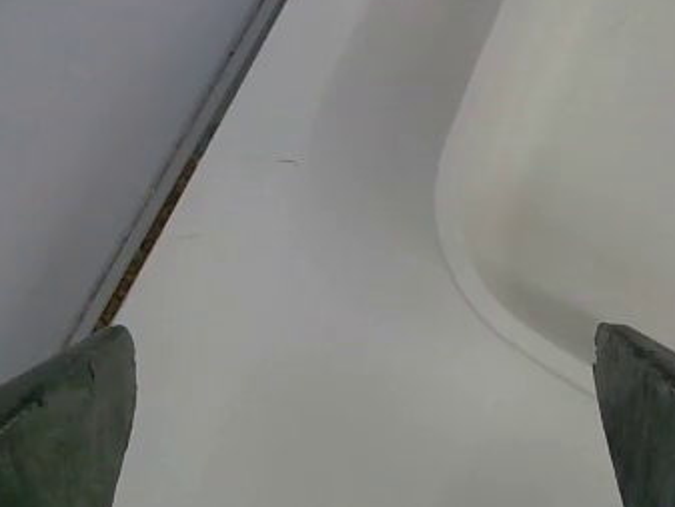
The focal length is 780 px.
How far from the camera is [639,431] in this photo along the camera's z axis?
12.2 centimetres

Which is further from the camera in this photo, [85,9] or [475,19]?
[475,19]

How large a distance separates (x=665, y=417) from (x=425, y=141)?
0.332 m

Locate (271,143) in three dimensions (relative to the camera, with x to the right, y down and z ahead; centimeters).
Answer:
(-3.7, -6.3, 44.5)

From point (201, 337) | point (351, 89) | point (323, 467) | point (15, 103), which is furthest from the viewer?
point (351, 89)

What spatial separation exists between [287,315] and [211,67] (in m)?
0.176

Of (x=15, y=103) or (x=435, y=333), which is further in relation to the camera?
(x=435, y=333)

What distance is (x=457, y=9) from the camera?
454mm

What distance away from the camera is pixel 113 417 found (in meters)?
0.139

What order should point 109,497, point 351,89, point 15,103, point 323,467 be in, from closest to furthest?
1. point 109,497
2. point 15,103
3. point 323,467
4. point 351,89

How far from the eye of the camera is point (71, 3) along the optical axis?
0.365m

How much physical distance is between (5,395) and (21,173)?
0.965 feet

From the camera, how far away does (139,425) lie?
0.408 m

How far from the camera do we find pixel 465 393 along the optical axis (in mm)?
386

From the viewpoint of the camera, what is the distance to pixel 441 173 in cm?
32.8

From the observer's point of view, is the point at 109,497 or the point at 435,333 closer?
the point at 109,497

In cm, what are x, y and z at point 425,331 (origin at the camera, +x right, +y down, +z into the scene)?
(4.5, 4.0, 39.9)

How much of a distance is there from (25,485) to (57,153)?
31.9 centimetres

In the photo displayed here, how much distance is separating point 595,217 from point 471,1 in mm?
150

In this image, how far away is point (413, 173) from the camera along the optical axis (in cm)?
42.6

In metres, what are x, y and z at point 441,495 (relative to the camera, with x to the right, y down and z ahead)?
(0.050, 0.117, 0.374)

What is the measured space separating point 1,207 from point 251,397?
153 mm

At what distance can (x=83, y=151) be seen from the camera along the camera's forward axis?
16.36 inches
